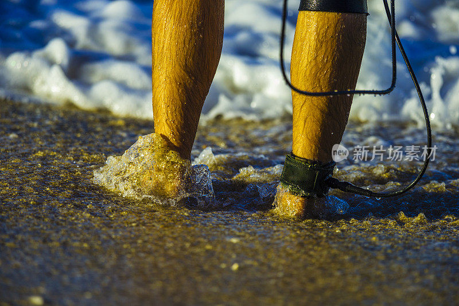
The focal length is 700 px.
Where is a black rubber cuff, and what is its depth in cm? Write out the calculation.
Position in the image: (306, 176)
Edge pixels: (282, 170), (329, 187)
Span in the image = √((329 - 282)² + (187 - 170)²) = 50 px
Actual span ≈ 9.0 cm
Depth = focal length × actual span / span in the image = 700 × 9.0 / 50 = 126.0 cm
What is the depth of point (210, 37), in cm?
128.9
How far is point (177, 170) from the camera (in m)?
1.31
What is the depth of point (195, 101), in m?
1.31
